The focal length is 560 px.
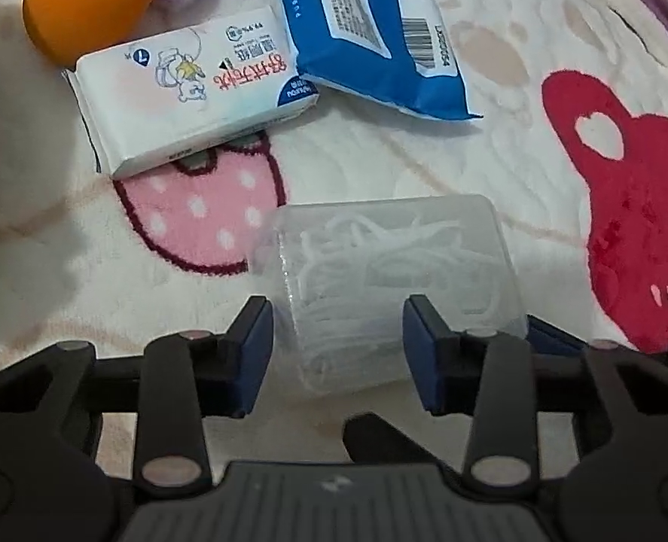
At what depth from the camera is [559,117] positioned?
0.300 metres

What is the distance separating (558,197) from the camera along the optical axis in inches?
11.35

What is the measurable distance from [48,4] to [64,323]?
0.106 metres

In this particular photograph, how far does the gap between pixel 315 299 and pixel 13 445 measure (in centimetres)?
10.0

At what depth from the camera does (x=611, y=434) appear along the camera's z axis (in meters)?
0.068

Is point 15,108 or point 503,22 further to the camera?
point 503,22

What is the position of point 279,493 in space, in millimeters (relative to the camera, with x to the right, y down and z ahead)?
(-6, 26, 63)

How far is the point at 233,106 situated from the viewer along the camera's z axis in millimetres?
195

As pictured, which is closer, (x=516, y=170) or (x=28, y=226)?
(x=28, y=226)

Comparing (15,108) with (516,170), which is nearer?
(15,108)

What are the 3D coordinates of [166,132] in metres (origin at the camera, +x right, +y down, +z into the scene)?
(-0.058, -0.047, 0.183)

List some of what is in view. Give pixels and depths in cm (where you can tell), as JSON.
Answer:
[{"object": "blue wipes pack", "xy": [363, 0]}, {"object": "orange sponge", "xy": [86, 4], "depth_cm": 15.9}, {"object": "white tissue pack", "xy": [190, 98], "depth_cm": 18.8}]

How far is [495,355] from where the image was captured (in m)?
0.095

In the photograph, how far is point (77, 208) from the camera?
18.4 centimetres

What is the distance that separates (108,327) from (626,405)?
157mm

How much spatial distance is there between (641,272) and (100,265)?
285mm

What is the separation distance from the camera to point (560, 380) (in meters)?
0.093

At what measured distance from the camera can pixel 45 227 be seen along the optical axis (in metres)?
0.177
